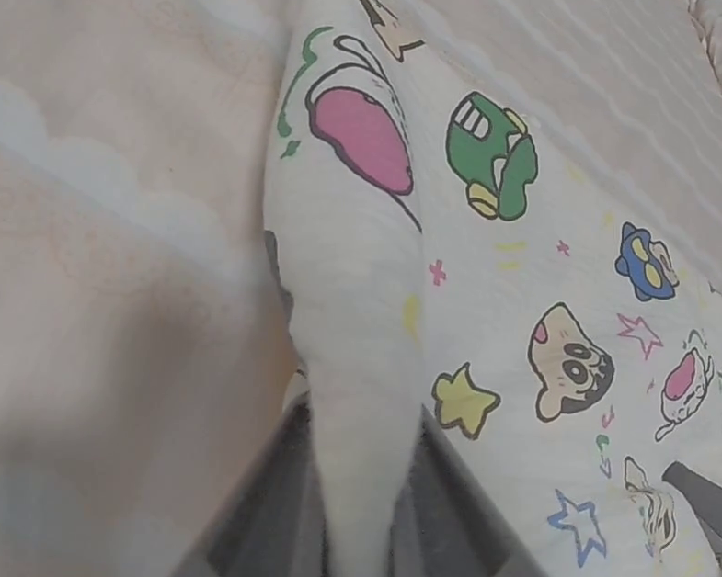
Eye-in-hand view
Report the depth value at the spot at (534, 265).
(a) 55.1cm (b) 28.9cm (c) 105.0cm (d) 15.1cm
(d)
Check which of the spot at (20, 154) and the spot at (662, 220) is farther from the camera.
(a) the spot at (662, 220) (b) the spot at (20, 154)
(a)
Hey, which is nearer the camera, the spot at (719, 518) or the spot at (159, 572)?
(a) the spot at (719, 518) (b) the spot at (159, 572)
(b)
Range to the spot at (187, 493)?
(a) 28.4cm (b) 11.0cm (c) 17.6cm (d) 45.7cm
(b)
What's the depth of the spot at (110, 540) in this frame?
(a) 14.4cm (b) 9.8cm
(b)
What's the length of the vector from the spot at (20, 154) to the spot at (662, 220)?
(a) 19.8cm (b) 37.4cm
(b)
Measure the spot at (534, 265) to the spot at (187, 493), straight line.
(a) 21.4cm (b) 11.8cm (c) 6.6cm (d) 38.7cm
(b)
